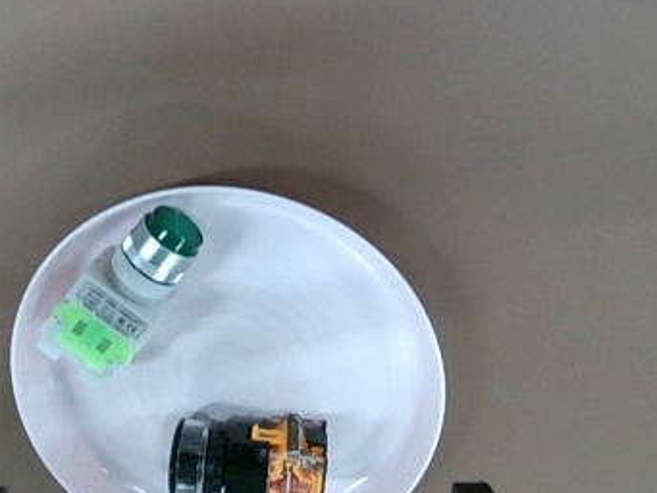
The green-and-silver switch at (130, 282) and the point at (230, 284) sit about 45 mm from each other.
The range from the camera to the point at (274, 205) is 289 mm.
The green-and-silver switch at (130, 282) has a depth from the camera of 285 mm.
Measured from the camera, the plate at (372, 337) is 319 mm away.
In camera coordinates, the point at (395, 388) has a depth of 326 mm.
